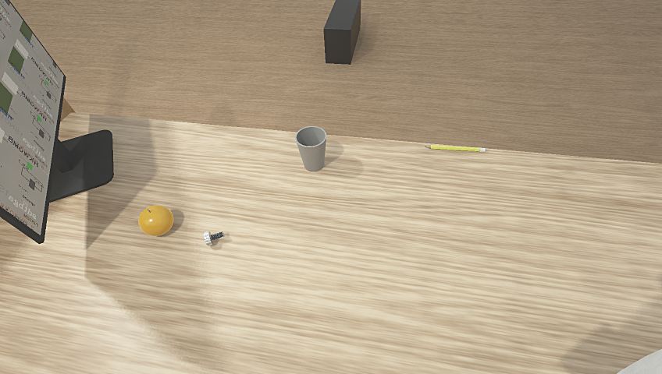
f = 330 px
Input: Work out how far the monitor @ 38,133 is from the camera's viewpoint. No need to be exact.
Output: I'd estimate 705 mm.
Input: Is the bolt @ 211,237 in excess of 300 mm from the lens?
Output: yes
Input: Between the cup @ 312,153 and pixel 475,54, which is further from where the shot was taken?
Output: Pixel 475,54 is further away.
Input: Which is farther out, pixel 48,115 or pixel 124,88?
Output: Pixel 124,88 is further.
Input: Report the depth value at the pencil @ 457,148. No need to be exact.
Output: Roughly 804 mm.
